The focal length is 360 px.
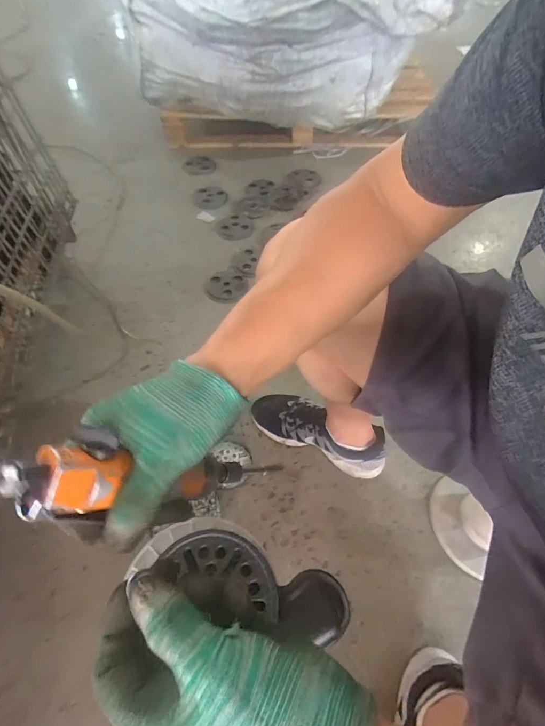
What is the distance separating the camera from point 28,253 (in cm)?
73.6

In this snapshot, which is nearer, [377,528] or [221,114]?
[377,528]

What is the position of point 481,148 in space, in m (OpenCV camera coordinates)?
(0.135, -0.139, 0.238)

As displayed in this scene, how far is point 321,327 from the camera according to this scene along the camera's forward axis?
1.021ft

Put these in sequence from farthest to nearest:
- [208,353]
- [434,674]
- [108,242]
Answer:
[108,242], [434,674], [208,353]

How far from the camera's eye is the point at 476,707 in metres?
0.316

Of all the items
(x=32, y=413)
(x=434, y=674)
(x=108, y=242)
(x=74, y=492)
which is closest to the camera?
(x=74, y=492)

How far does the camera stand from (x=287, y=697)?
6.23 inches

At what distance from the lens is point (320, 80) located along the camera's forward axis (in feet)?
3.784

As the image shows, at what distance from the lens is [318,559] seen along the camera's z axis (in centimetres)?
65.0

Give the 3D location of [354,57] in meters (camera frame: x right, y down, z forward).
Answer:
(0.252, -0.938, 1.131)

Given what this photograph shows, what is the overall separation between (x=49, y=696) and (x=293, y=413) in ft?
1.954

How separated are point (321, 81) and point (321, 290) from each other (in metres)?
1.200

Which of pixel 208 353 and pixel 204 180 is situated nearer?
pixel 208 353

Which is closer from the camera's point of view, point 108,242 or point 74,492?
point 74,492

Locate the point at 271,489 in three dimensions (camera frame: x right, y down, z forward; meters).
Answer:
(-0.002, 0.256, 0.717)

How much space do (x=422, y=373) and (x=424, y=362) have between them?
14 mm

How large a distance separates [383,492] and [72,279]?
3.222 feet

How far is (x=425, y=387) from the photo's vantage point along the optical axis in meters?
0.417

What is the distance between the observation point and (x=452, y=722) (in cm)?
43.5

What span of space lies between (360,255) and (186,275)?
836mm

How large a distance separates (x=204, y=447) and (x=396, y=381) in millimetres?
270

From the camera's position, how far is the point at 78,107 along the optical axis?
156.0 centimetres
